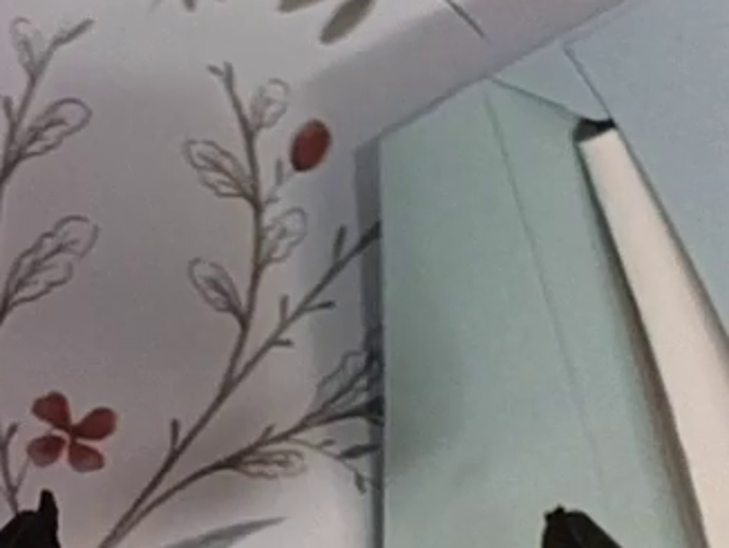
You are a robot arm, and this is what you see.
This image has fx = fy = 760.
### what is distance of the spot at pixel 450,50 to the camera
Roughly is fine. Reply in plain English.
The camera is 119 millimetres from the spot at pixel 450,50.

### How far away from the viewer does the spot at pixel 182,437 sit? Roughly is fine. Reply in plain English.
116 millimetres or so.

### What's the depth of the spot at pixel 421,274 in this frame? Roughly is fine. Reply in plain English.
Its depth is about 124 millimetres.

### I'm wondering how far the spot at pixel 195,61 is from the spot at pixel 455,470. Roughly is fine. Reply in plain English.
approx 82 millimetres

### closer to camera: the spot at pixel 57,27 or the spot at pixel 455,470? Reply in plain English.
The closer one is the spot at pixel 57,27.

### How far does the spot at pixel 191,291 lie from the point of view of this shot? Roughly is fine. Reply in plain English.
It's 112 millimetres away.

